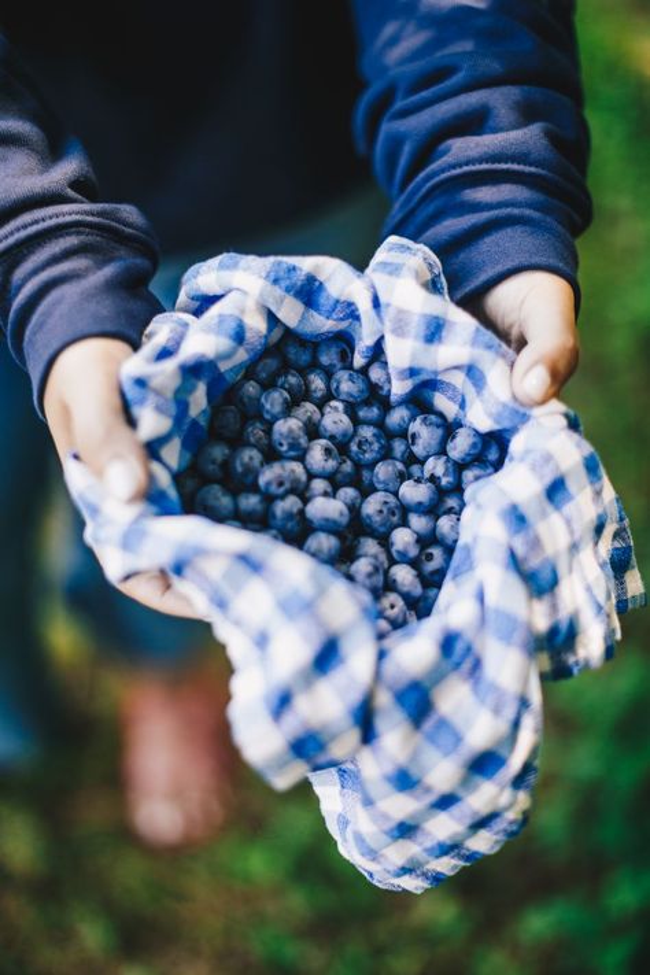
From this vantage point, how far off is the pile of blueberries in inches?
It's roughly 20.9in from the lens.
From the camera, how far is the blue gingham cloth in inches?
About 18.7in from the camera.
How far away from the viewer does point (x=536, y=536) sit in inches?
19.9in, roughly.
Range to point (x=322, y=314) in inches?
It's roughly 21.3in from the lens.
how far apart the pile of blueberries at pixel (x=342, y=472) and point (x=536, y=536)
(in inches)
Looks like 3.1in.
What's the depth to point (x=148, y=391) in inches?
Roughly 19.6in from the viewpoint.
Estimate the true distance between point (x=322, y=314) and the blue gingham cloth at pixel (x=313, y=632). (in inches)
Somewhere around 5.3in.
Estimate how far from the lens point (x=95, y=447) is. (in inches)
Around 19.5in.
